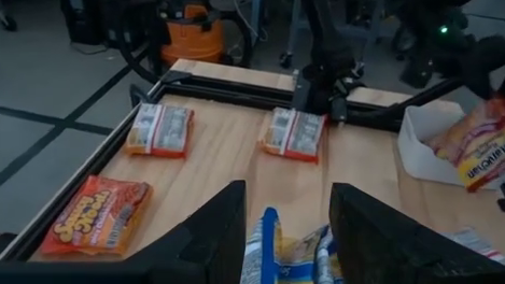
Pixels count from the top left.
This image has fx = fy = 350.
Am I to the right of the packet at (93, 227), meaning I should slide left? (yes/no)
yes
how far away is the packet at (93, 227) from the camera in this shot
469mm from the camera.
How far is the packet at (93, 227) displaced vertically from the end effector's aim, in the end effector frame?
The packet at (93, 227) is 217mm down.
